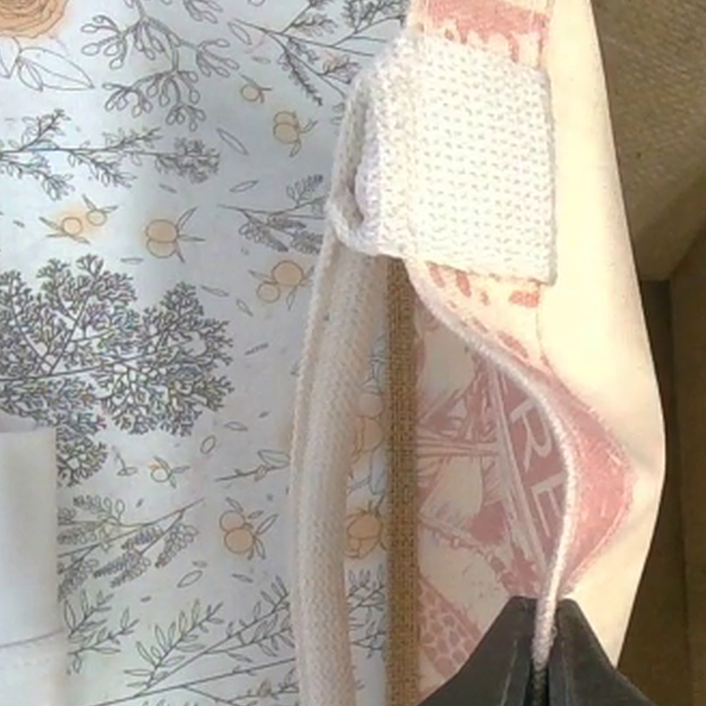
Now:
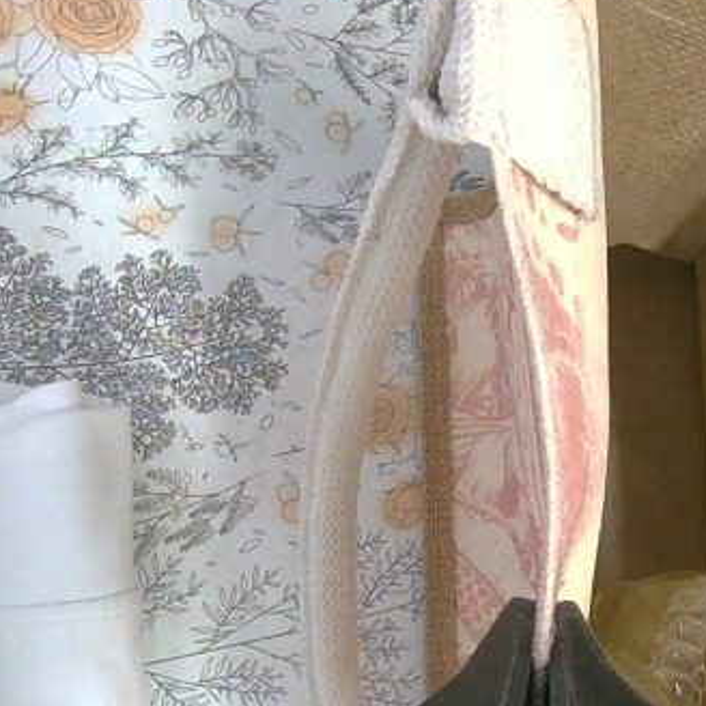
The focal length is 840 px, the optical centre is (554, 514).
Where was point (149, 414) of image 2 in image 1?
[76, 435]
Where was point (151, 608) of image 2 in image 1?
[78, 649]
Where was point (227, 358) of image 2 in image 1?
[164, 374]
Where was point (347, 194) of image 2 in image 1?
[297, 199]
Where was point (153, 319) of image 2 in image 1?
[81, 331]
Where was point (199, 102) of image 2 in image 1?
[133, 95]
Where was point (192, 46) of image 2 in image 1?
[126, 34]
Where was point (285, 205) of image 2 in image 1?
[229, 209]
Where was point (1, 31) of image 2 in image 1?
out of view
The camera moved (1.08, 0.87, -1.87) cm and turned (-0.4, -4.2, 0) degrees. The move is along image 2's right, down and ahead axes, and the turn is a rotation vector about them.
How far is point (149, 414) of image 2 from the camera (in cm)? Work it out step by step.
Same point in image 1: (76, 435)
Lens distortion: small
With the camera's turn undone = (76, 435) rotated by (0.4, 4.2, 0) degrees = (154, 432)
Disparity in y = 432 − 414 = 18 px
Pixels from centre = 432 − 514 = -82 px
Depth = (focal length × move down − pixels from centre × move ahead) / disparity = (840 × 0.87 − (-82) × (-1.87)) / 18 = (730.8 − 153.34) / 18 = 577.46 / 18 = 32.1 cm
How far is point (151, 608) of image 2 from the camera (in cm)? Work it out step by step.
Same point in image 1: (78, 649)
Lens distortion: small
With the camera's turn undone = (78, 649) rotated by (0.4, 4.2, 0) degrees = (157, 638)
Disparity in y = 638 − 608 = 30 px
Pixels from centre = 638 − 514 = 124 px
Depth = (focal length × move down − pixels from centre × move ahead) / disparity = (840 × 0.87 − 124 × (-1.87)) / 30 = (730.8 − (-231.88)) / 30 = 962.68 / 30 = 32.1 cm
